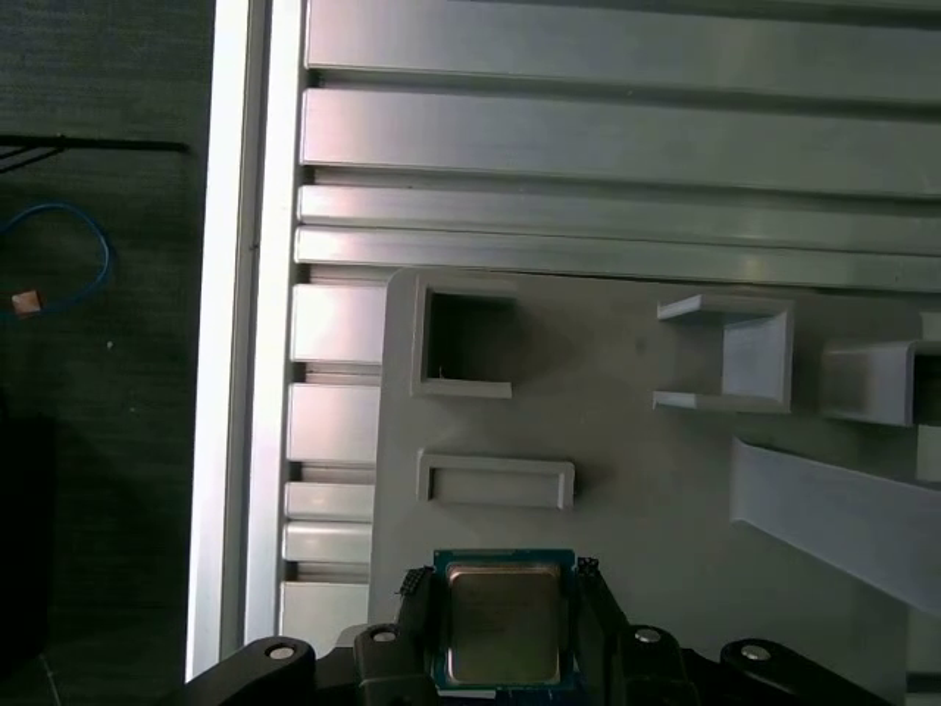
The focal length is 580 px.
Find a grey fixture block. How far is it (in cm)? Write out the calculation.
Location: (756, 324)
Endpoints: (721, 411), (725, 296)
Size in pixels = sqrt((725 - 721)^2 + (411 - 296)^2) = 115 px
Physical size: about 3.9 cm
Distance from the camera = focal length * physical size / size in pixels = 580 * 3.9 / 115 = 19.7 cm
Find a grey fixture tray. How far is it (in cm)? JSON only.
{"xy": [582, 349], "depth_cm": 23.0}
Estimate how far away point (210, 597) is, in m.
0.231
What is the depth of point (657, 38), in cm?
23.8
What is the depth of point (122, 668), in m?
1.057
